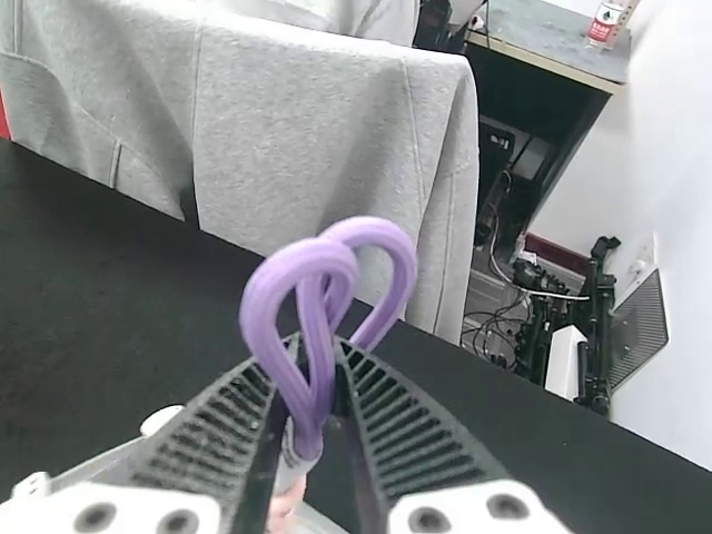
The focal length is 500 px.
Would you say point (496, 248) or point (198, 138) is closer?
point (198, 138)

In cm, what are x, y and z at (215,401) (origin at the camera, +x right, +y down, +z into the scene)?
(-2.7, 2.8, 10.3)

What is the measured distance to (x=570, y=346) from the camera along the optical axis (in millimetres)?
1327

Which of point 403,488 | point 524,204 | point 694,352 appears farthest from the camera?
point 524,204

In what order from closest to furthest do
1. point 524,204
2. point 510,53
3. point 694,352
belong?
point 694,352
point 510,53
point 524,204

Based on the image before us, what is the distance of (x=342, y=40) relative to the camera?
0.515m

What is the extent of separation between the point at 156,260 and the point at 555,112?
1569 millimetres

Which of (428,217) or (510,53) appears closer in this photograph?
(428,217)

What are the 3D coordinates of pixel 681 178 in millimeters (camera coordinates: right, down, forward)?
(929, -231, 1411)

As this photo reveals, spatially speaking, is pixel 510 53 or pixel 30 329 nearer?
pixel 30 329

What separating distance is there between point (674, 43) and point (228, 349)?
5.297 feet

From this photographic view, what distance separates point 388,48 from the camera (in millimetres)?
520

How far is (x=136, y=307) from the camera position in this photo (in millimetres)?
515

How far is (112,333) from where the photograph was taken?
1.604ft

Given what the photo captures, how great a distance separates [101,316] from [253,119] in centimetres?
25.5

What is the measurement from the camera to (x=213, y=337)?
19.74 inches

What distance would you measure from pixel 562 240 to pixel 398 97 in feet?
5.136

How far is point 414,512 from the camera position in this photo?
0.076 meters

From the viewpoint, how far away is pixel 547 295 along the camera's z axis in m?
1.646

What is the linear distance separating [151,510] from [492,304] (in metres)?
1.664

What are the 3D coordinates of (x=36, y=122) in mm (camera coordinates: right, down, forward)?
(-376, -167, 608)

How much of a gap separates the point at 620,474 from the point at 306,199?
1.399 feet

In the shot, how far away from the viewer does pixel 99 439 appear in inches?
16.26
